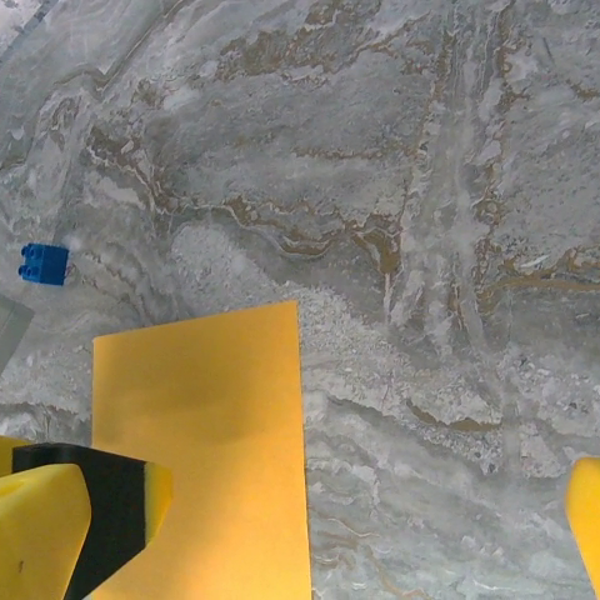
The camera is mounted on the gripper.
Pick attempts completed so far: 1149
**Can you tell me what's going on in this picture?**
A gripper is held above a grey, stone-patterned surface with a flat orange-yellow sheet and a small blue toy brick on it.

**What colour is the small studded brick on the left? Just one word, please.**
Blue

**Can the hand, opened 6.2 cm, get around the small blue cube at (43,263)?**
yes

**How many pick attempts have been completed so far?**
1149 pick attempts

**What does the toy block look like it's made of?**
It looks like it is made of plastic.

